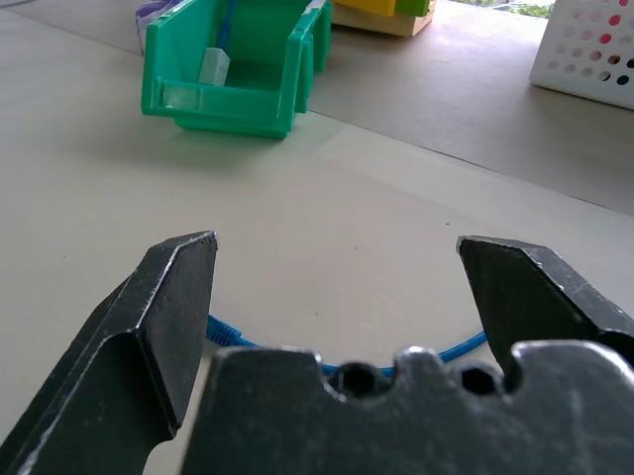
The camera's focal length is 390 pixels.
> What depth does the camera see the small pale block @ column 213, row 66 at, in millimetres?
It's about 357 mm away.
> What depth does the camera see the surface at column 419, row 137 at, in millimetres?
It's about 334 mm away.
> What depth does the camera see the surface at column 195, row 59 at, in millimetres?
It's about 349 mm away.
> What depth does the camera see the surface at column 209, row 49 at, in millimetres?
It's about 361 mm away.
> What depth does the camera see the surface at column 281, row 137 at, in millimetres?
It's about 318 mm away.
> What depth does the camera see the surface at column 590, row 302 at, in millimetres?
It's about 62 mm away.
